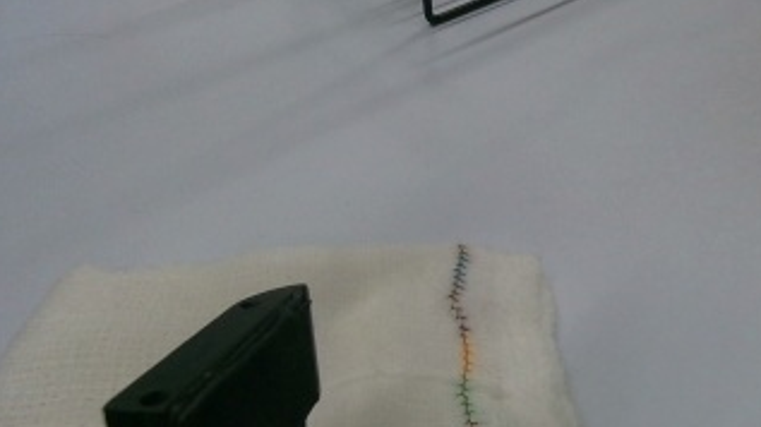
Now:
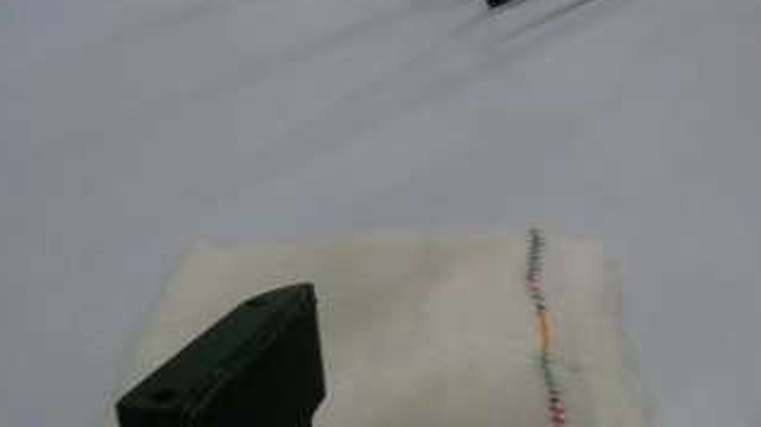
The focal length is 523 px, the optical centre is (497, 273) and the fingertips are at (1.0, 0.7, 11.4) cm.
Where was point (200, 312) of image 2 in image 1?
[69, 343]
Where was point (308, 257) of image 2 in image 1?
[203, 279]
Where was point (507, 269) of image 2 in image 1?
[428, 288]
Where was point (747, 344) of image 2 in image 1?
[695, 361]
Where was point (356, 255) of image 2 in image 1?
[258, 276]
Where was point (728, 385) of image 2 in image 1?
[674, 407]
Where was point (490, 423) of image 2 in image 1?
out of view
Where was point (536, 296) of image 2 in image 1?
[459, 316]
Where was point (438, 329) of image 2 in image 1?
[345, 356]
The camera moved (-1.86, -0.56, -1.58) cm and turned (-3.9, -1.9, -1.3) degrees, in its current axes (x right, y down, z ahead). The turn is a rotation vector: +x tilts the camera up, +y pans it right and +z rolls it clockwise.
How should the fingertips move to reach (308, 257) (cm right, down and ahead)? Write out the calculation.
Match in image 1: (203, 279)
Lens distortion: small
Without the rotation = (203, 279) rotated by (3.9, 1.9, 1.3) degrees = (225, 237)
Parallax in x = 225 - 308 = -83 px
Pixels from centre = 225 - 497 = -272 px
Depth = (focal length * move right - pixels from centre * move ahead) / parallax = (523 * (-1.86) - (-272) * (-1.58)) / (-83) = (-972.78 - 429.76) / (-83) = -1402.54 / (-83) = 16.9 cm
Right of the camera = (x - centre x) * depth / focal length = (308 - 497) * 16.9 / 523 = -6.1 cm
Down from the camera = (y - centre y) * depth / focal length = (257 - 273) * 16.9 / 523 = -0.5 cm
From the fingertips = (right, down, depth) - fingertips = (-6.1, -0.5, 16.9) - (1.0, 0.7, 11.4) = (-7.1, -1.2, 5.5) cm
Between the fingers? no
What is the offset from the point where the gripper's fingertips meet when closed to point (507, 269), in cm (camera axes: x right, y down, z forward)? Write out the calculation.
Match in image 1: (428, 288)
Lens distortion: small
Without the rotation = (428, 288) rotated by (3.9, 1.9, 1.3) degrees = (446, 251)
Parallax in x = 446 - 507 = -61 px
Pixels from centre = 446 - 497 = -51 px
Depth = (focal length * move right - pixels from centre * move ahead) / parallax = (523 * (-1.86) - (-51) * (-1.58)) / (-61) = (-972.78 - 80.58) / (-61) = -1053.36 / (-61) = 17.3 cm
Right of the camera = (x - centre x) * depth / focal length = (507 - 497) * 17.3 / 523 = 0.3 cm
Down from the camera = (y - centre y) * depth / focal length = (269 - 273) * 17.3 / 523 = -0.1 cm
From the fingertips = (right, down, depth) - fingertips = (0.3, -0.1, 17.3) - (1.0, 0.7, 11.4) = (-0.7, -0.8, 5.9) cm
Between the fingers? no
